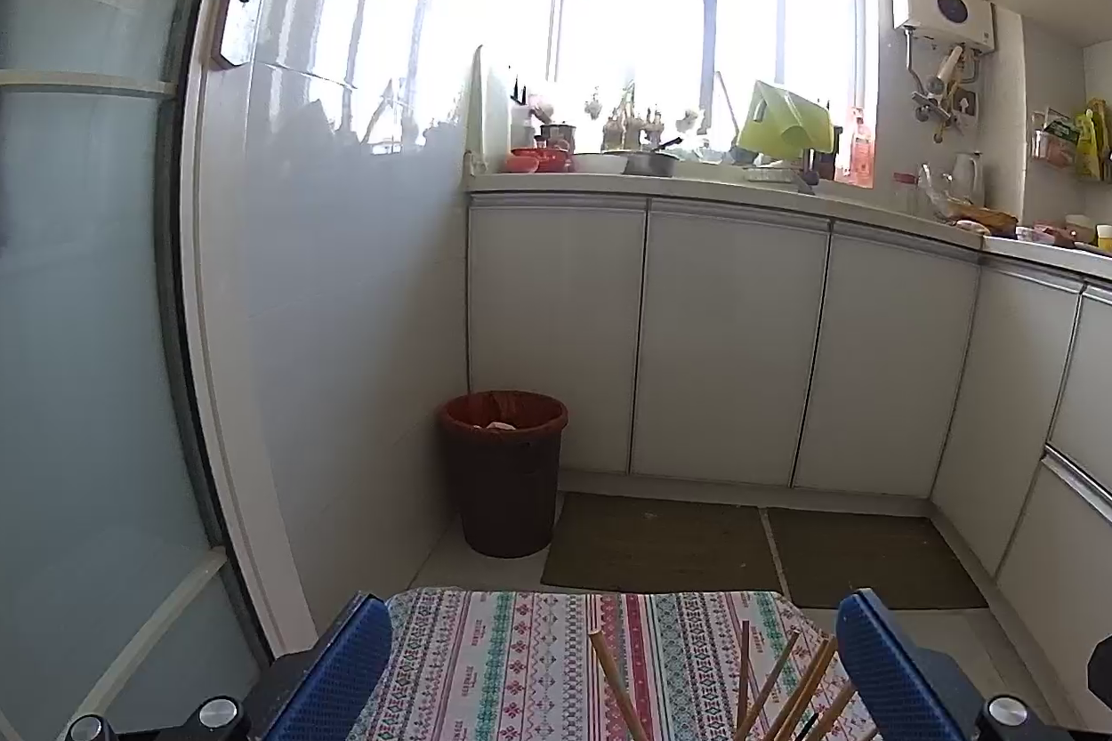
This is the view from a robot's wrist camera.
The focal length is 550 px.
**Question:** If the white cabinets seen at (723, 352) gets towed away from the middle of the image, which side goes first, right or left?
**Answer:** Right

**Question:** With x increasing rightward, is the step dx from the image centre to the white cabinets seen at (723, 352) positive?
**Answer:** Yes

